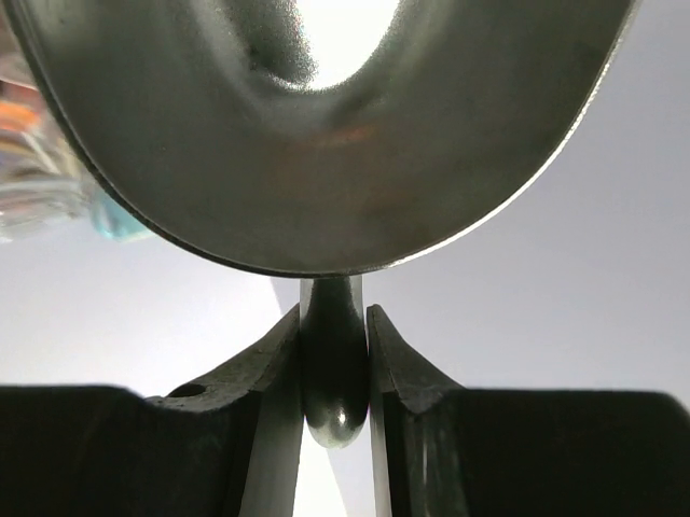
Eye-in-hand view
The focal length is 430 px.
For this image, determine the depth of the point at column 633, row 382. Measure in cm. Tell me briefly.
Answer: Roughly 58.2 cm.
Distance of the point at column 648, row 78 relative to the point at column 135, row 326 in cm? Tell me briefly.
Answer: approx 79.0 cm
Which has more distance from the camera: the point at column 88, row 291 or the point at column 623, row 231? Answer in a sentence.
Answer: That's the point at column 88, row 291.
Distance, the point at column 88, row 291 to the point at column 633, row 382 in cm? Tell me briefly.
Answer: Somewhere around 79.7 cm.
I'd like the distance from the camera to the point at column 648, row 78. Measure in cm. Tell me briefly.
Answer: Somewhere near 49.0 cm.
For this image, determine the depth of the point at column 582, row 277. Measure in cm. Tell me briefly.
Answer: Around 58.9 cm.
